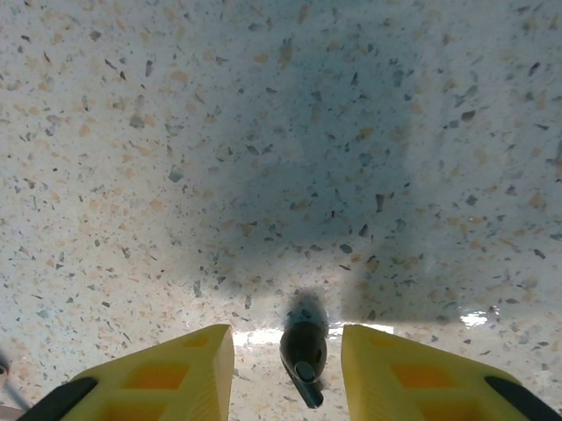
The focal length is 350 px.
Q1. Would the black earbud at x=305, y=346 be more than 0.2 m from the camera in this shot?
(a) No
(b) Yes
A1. (a)

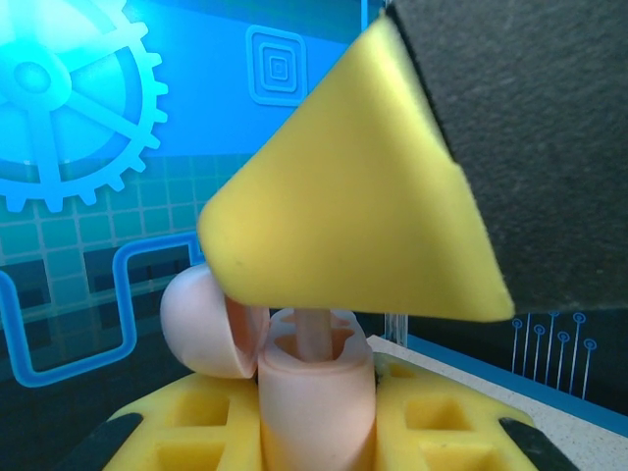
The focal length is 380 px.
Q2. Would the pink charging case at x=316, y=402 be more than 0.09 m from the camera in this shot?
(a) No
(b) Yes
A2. (a)

